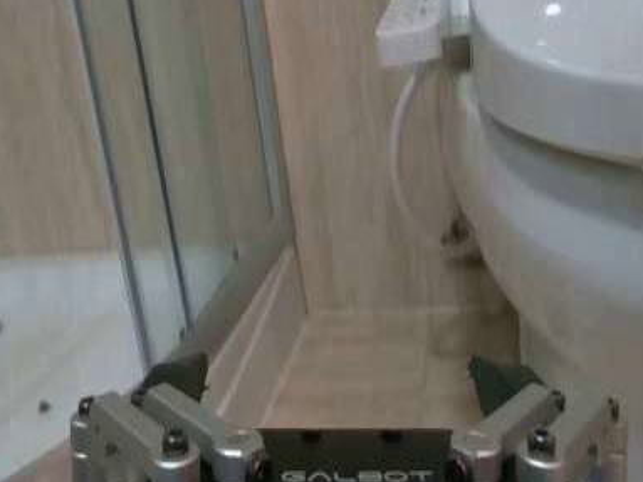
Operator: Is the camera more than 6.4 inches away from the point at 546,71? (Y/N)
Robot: Y
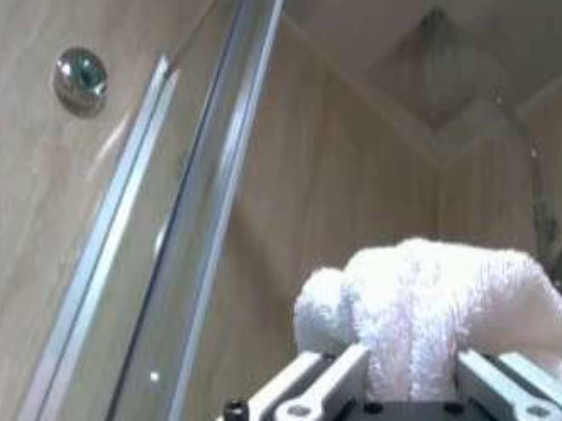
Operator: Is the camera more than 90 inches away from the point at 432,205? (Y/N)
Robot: N
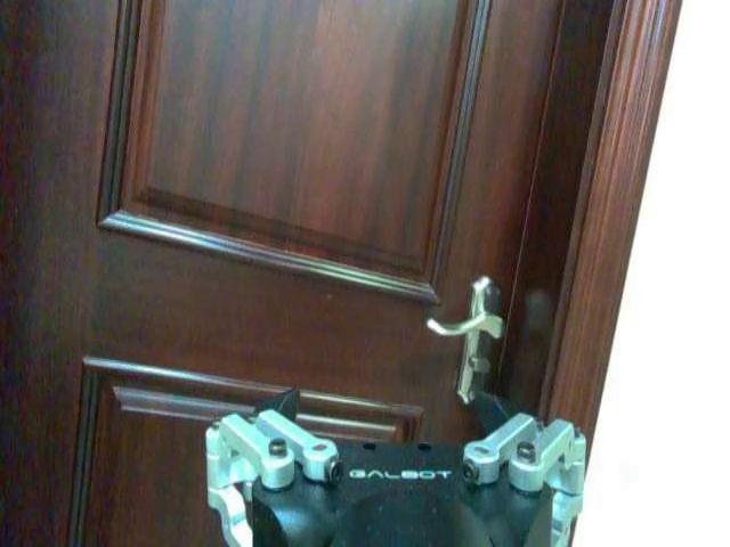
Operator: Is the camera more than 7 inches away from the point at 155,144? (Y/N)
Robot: Y
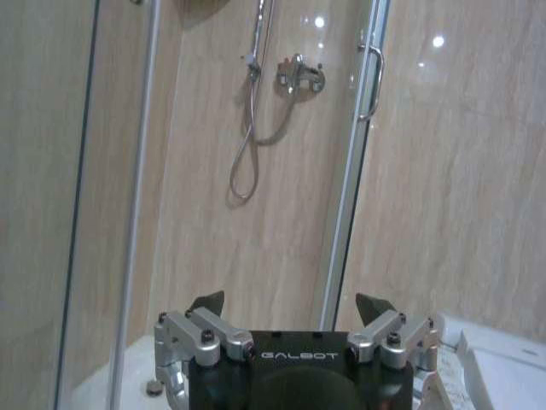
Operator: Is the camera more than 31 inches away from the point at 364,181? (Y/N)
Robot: Y
